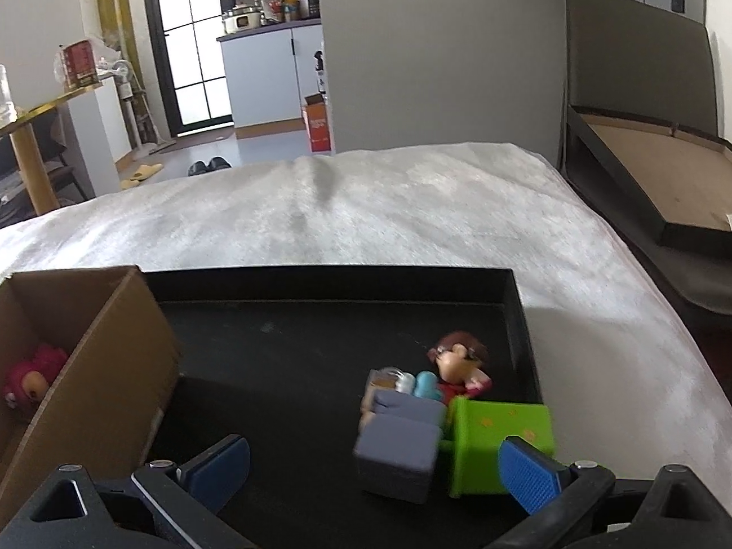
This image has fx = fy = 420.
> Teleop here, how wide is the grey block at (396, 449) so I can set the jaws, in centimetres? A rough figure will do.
roughly 4 centimeters
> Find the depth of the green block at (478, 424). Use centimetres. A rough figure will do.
roughly 19 centimeters
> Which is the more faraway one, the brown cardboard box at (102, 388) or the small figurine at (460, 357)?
the small figurine
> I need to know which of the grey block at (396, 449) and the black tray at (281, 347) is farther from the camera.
the black tray
